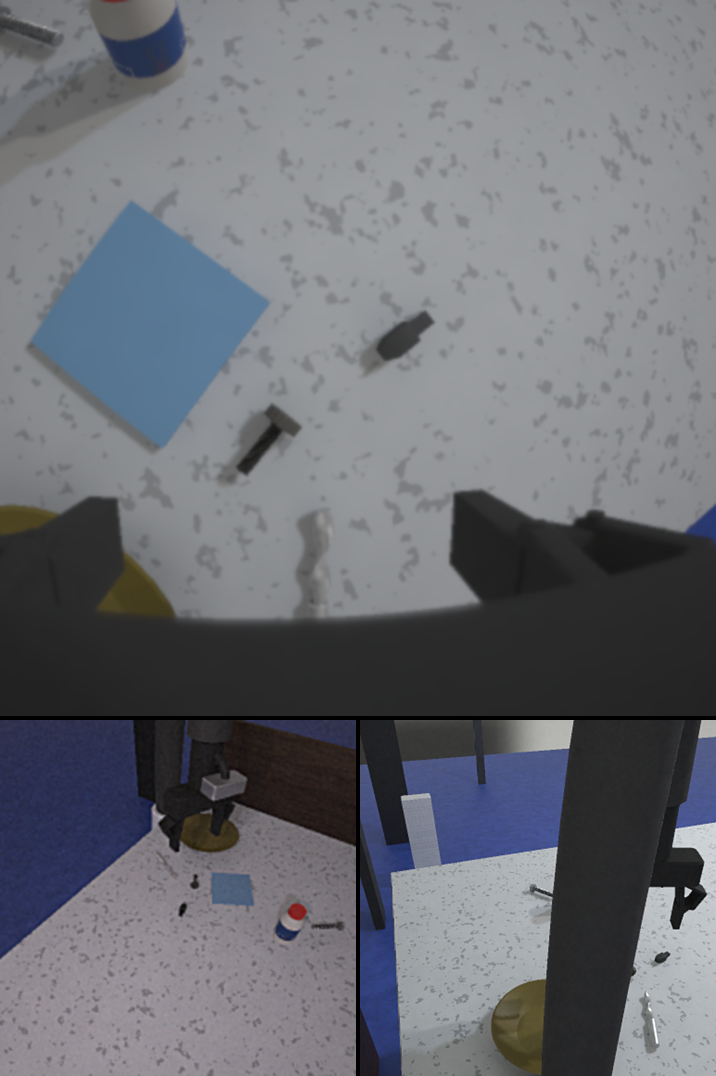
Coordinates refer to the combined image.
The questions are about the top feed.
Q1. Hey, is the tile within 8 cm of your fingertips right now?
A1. No

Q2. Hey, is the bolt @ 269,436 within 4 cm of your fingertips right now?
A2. No

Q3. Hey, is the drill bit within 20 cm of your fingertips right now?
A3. Yes

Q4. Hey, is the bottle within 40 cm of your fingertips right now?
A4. Yes

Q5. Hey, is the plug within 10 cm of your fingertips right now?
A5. No

